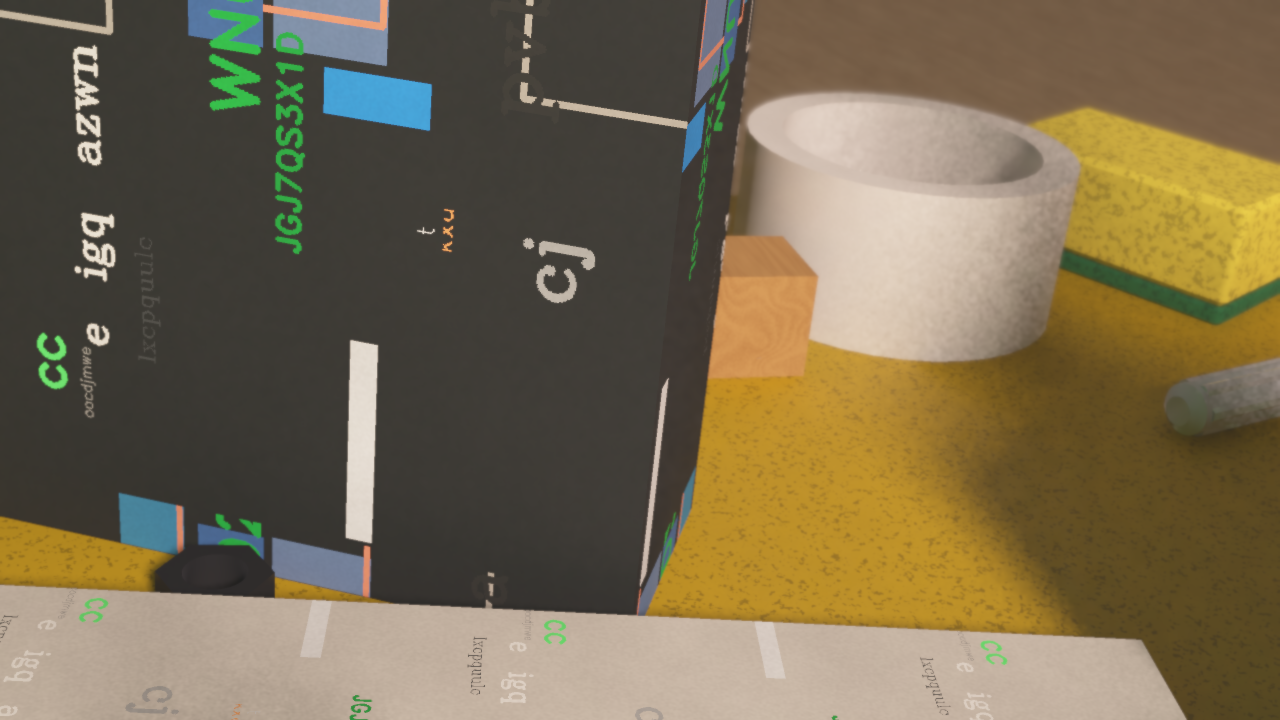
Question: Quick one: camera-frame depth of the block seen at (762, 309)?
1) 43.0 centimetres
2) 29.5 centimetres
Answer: 1)

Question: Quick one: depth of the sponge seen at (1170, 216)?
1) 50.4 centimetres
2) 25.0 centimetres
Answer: 1)

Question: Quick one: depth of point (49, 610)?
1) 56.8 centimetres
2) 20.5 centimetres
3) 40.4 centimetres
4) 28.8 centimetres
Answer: 4)

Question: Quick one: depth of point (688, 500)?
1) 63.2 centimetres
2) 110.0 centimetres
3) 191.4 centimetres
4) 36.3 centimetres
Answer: 4)

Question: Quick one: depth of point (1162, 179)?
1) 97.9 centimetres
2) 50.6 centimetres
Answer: 2)

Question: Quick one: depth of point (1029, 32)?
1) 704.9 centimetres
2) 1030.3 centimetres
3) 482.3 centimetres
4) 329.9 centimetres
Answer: 3)

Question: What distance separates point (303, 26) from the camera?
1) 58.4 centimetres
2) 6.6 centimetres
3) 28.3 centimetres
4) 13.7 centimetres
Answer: 3)

